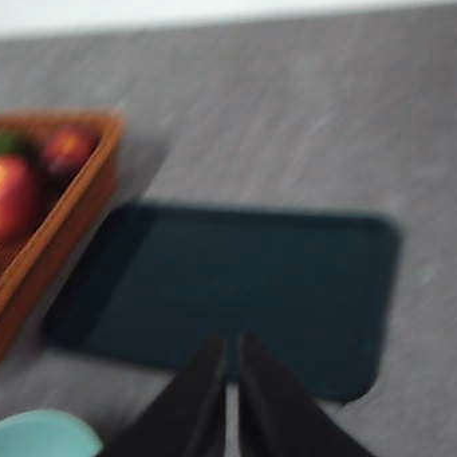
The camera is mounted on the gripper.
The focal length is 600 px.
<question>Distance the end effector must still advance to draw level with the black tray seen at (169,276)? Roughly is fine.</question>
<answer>approximately 34 cm</answer>
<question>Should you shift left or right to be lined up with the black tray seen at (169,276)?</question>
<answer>left</answer>
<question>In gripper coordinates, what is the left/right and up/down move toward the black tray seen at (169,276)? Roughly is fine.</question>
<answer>5 cm to the left, 16 cm down</answer>
